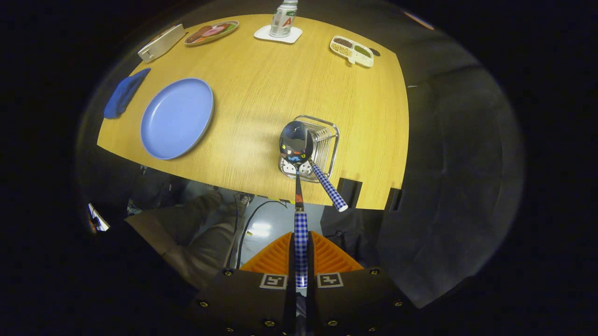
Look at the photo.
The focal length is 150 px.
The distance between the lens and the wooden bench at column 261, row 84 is 27.9 centimeters.
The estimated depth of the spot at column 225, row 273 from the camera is 6.1 centimeters.
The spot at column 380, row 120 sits 35.5 centimeters from the camera.
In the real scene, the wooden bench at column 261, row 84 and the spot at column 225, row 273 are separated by 37.2 centimeters, point to point.
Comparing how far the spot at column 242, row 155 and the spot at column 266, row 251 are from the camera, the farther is the spot at column 242, row 155.
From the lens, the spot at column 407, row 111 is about 37.3 centimeters away.
